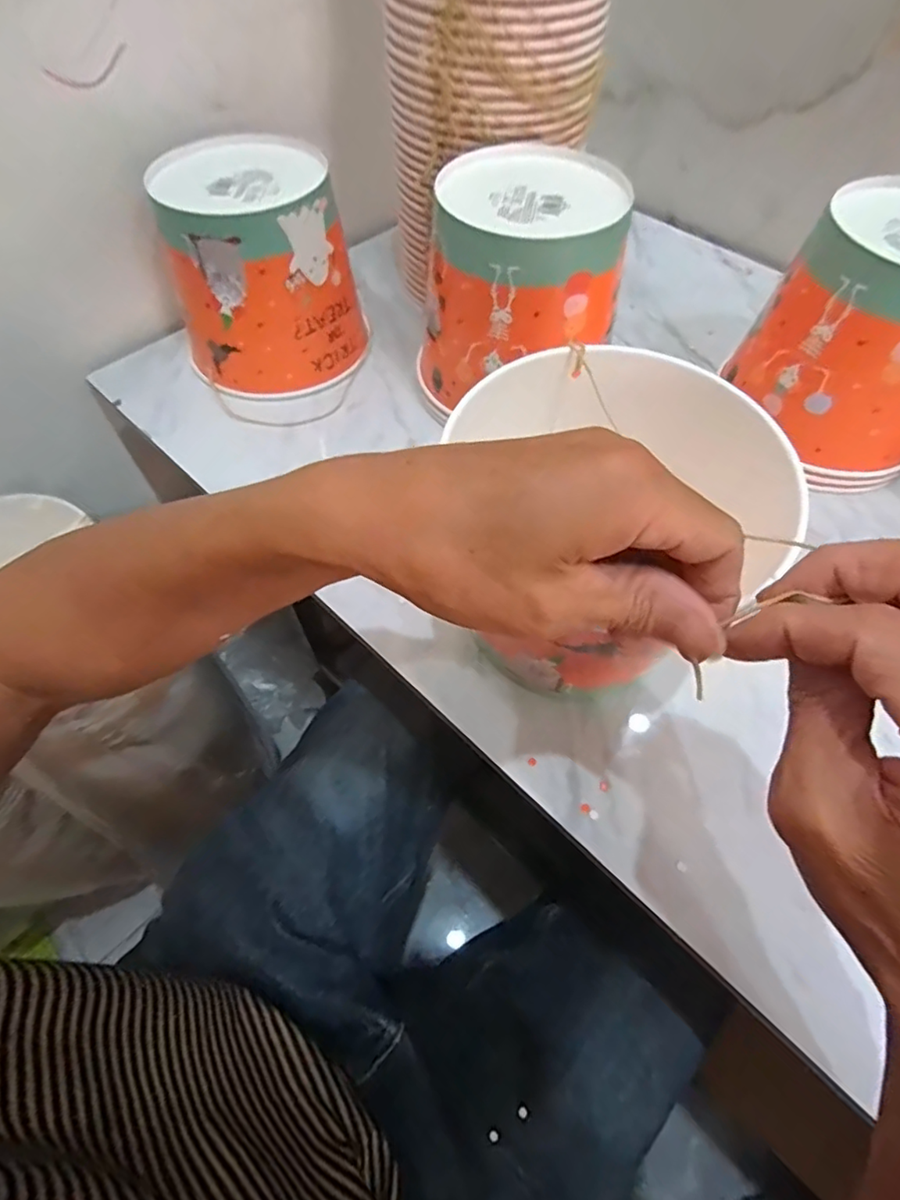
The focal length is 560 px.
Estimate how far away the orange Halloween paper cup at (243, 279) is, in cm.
45.9
